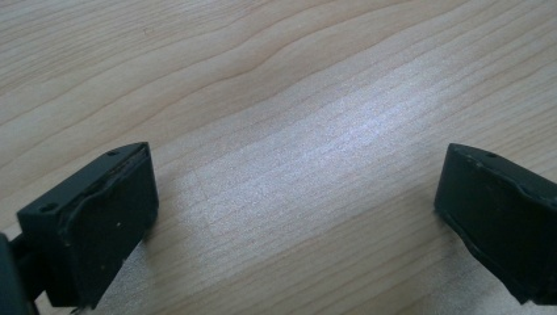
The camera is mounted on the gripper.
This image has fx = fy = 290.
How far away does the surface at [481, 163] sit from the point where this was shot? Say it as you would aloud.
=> seven centimetres
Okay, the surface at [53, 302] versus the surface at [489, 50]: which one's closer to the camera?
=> the surface at [53, 302]
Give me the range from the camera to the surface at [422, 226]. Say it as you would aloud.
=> ten centimetres
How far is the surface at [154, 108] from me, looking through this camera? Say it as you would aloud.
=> eleven centimetres
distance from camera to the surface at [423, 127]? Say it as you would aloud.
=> eleven centimetres
